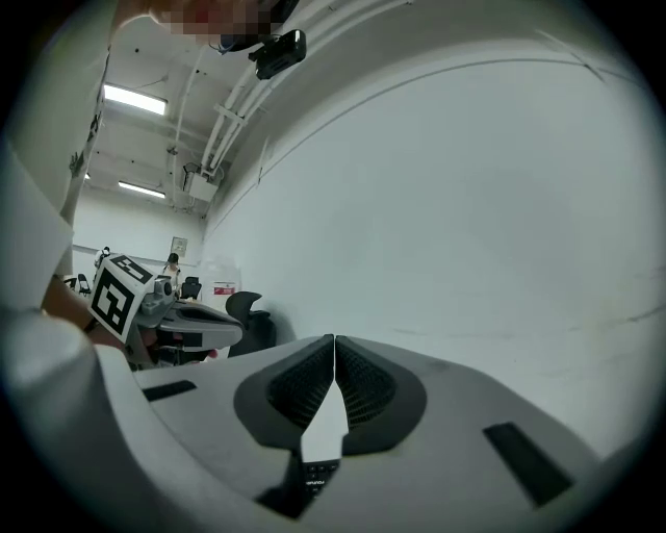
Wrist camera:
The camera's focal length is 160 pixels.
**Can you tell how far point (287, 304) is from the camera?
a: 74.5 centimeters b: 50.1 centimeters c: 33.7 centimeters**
a

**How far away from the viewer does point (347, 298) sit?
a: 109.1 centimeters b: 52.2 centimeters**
b

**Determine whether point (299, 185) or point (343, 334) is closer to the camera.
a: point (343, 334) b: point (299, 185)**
a

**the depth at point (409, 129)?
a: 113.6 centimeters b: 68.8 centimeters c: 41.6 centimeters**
c

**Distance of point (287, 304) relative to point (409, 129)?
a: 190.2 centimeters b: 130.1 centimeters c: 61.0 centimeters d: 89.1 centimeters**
d

